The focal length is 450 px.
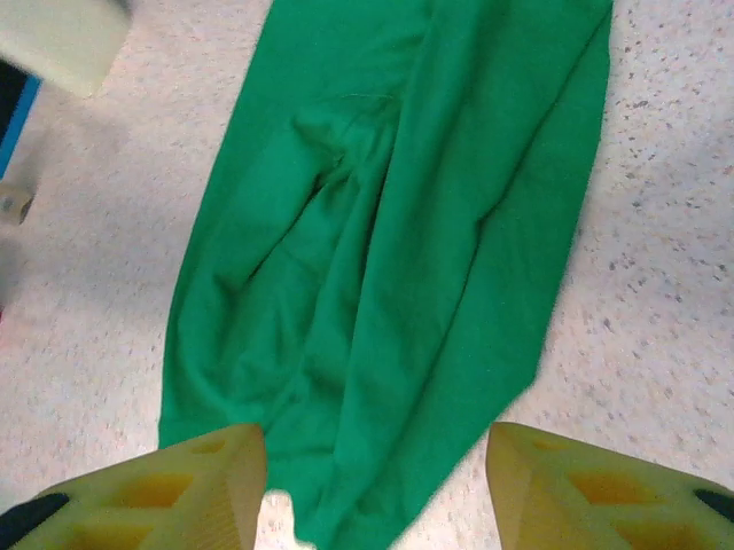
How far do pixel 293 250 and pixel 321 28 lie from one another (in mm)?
194

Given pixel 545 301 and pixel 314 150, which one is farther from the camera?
pixel 314 150

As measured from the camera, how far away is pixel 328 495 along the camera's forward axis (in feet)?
0.820

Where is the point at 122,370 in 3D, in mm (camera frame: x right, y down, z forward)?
(-214, 79, 387)

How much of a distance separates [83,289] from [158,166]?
0.144 meters

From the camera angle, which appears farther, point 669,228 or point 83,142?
point 83,142

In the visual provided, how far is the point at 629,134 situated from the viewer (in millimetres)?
253

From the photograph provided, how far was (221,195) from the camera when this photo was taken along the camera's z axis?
370mm

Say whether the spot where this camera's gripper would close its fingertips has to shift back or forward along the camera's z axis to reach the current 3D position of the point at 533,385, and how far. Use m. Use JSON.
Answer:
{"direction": "forward", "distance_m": 0.150}

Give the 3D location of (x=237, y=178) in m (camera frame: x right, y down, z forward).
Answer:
(-0.107, -0.083, 0.366)

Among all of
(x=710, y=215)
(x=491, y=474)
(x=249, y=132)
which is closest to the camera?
(x=491, y=474)

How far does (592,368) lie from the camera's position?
0.764ft

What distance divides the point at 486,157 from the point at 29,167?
0.573 meters

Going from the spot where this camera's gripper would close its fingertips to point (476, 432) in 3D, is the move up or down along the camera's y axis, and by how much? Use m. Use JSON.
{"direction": "down", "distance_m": 0.048}

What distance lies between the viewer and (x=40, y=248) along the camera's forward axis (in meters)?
0.496

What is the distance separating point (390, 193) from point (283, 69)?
0.625 ft

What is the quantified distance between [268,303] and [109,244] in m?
0.240

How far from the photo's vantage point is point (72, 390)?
410 millimetres

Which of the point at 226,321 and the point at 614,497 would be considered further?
the point at 226,321

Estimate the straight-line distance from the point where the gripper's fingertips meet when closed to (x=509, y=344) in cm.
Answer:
17.1

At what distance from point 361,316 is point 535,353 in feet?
0.318

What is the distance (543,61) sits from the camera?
273mm

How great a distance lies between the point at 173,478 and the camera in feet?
0.231

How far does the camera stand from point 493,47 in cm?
27.4

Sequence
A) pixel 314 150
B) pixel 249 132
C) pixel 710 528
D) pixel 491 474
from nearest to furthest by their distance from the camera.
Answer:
1. pixel 710 528
2. pixel 491 474
3. pixel 314 150
4. pixel 249 132

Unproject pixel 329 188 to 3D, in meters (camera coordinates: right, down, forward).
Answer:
(-0.026, -0.061, 0.302)

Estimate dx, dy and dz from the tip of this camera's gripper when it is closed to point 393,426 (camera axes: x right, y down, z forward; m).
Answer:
(0.013, 0.047, 0.155)
